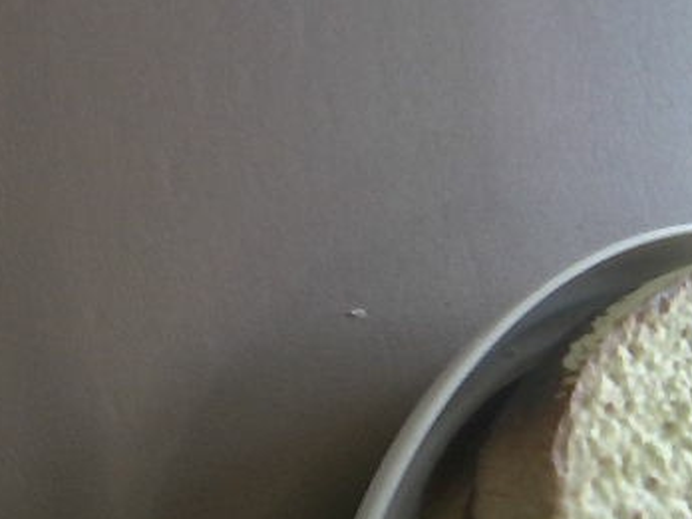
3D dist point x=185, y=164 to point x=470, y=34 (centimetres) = 7.9
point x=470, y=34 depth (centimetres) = 22.3
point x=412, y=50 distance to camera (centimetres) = 21.4
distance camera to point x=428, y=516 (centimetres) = 18.3
